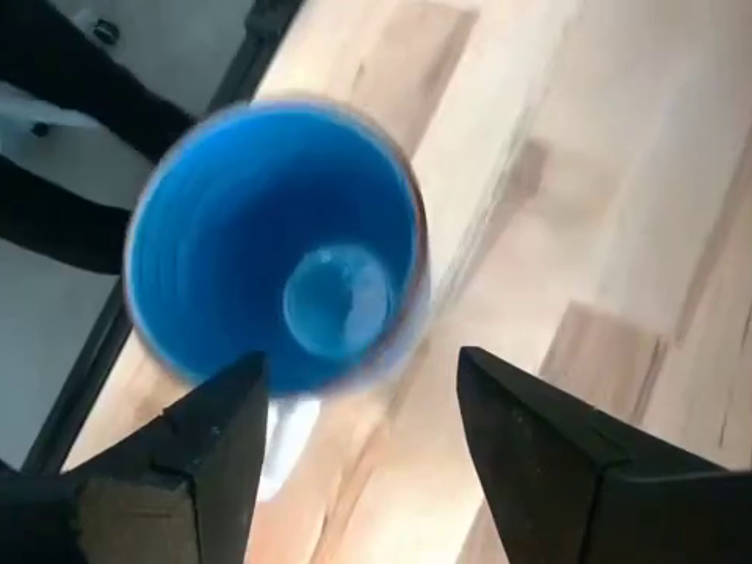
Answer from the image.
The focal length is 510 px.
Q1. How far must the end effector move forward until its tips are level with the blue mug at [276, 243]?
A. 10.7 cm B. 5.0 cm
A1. A

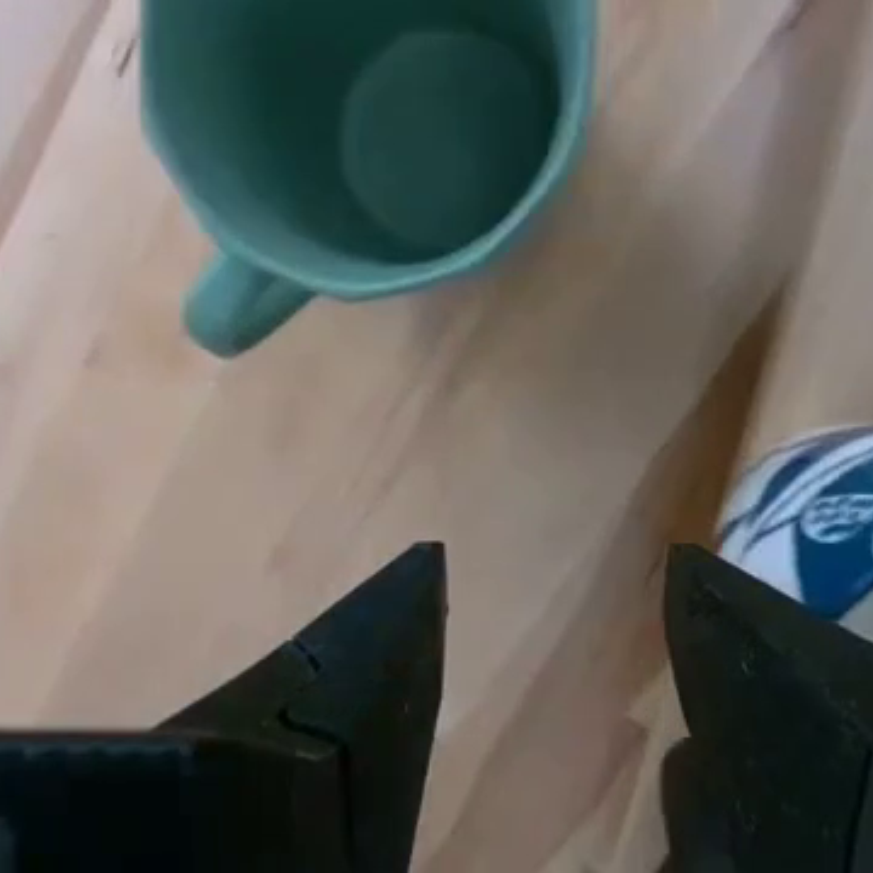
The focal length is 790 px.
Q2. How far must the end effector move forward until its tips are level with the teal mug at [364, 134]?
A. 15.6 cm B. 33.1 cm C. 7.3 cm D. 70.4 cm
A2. A

